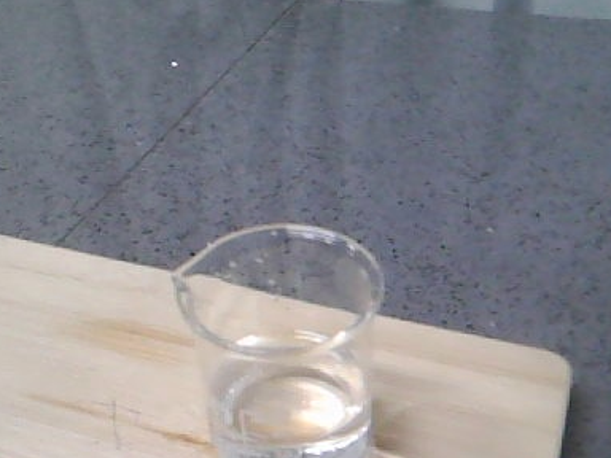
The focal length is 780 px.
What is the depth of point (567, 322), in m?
0.28
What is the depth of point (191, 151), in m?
0.40
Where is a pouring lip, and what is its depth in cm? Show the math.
Location: (306, 231)
Edges: (175, 289), (384, 289)
Apparent size = 384 - 175 = 209 px
True size: about 5.0 cm
Depth = focal length * true size / apparent size = 780 * 5.0 / 209 = 18.7 cm
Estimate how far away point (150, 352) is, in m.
0.26
